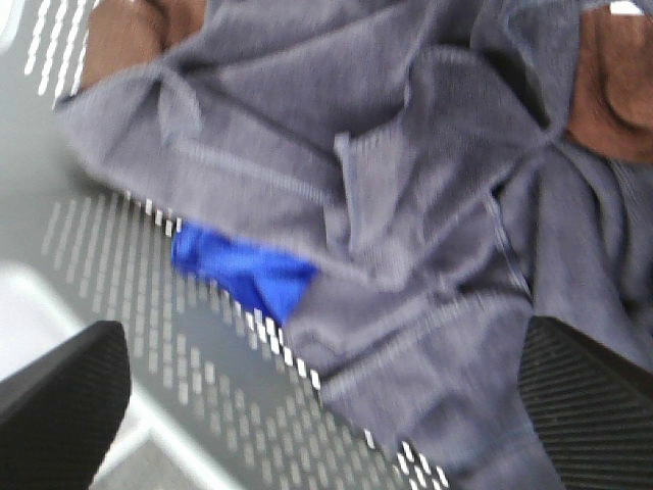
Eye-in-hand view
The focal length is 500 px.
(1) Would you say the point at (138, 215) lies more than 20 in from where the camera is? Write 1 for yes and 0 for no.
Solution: 0
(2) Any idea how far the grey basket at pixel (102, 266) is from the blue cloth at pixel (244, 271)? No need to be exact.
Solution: About 3 in
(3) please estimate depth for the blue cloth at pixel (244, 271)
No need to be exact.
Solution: About 12 in
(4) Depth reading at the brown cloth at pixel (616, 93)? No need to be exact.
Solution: About 8 in
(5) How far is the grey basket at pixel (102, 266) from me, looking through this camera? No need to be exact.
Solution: About 11 in
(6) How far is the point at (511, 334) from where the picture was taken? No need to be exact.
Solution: About 10 in
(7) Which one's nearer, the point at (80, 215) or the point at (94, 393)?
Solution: The point at (94, 393)
